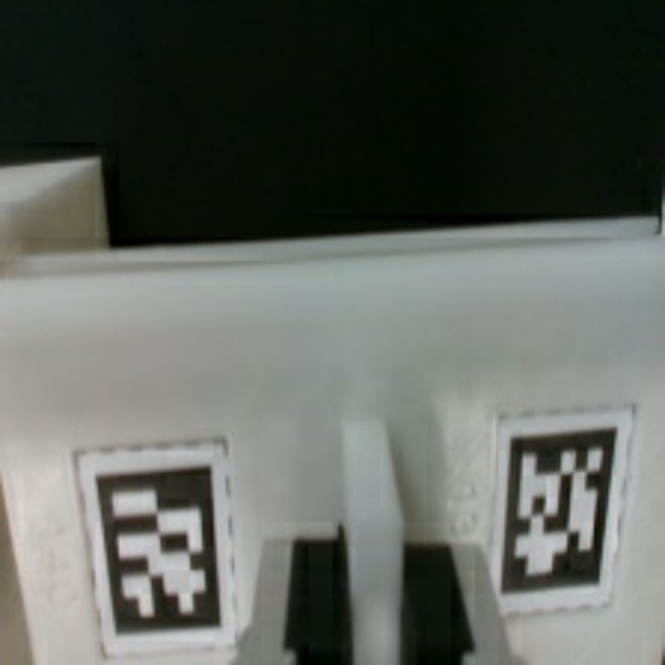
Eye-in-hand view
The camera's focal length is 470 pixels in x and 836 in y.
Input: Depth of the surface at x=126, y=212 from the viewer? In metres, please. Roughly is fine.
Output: Looks like 0.13 metres.
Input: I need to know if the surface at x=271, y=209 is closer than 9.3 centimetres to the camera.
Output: No.
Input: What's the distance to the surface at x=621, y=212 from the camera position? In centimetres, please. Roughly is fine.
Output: 15 centimetres from the camera.
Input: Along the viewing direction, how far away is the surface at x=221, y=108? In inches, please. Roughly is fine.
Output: 5 inches.
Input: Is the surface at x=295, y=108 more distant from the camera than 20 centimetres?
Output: No.
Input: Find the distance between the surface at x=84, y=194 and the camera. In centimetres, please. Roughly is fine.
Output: It's about 13 centimetres away.
